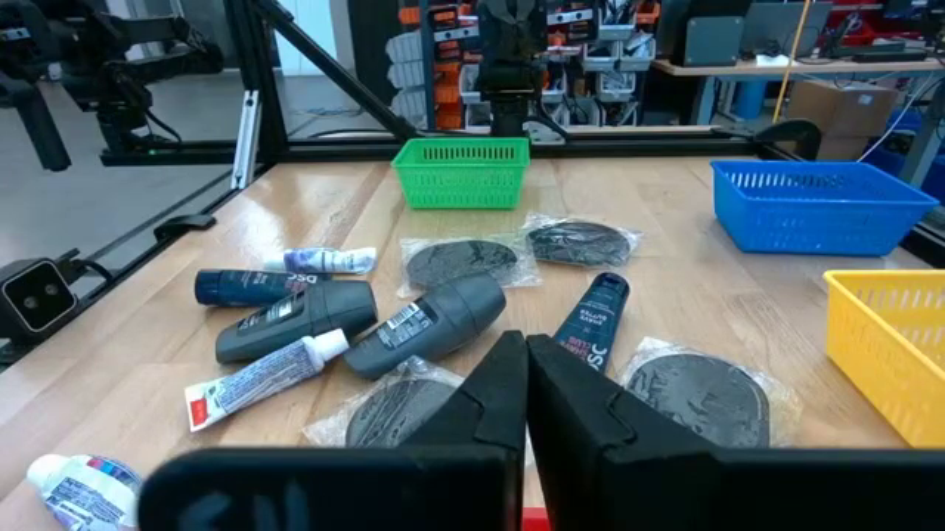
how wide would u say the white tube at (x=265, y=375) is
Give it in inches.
~0.9 in
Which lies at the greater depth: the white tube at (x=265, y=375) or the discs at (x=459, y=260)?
the discs
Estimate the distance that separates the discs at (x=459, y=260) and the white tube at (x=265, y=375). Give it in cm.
~19.2 cm
